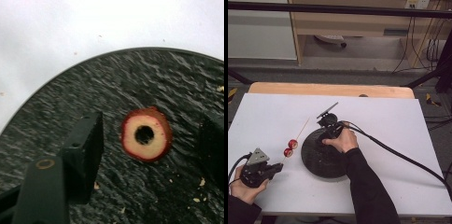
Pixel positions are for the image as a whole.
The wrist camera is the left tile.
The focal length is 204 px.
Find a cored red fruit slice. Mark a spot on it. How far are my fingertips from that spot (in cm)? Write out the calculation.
Where the fingertips would meet: at (149, 123), depth: about 11.2 cm
Cored red fruit slice: at (147, 134), depth: about 11.3 cm
Forward = object depth - fingertip depth = 11.3 - 11.2 = 0.1 cm
Right of the fingertips: about -0.1 cm
Down from the fingertips: about 0.6 cm
Straight-line distance = sqrt(forward^2 + right^2 + down^2) = sqrt(0.1^2 + (-0.1)^2 + 0.6^2) = 0.6 cm
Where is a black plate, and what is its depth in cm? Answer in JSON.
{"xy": [76, 93], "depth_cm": 13.3}
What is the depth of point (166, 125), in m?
0.113
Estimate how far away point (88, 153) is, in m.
0.074
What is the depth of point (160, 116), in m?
0.113
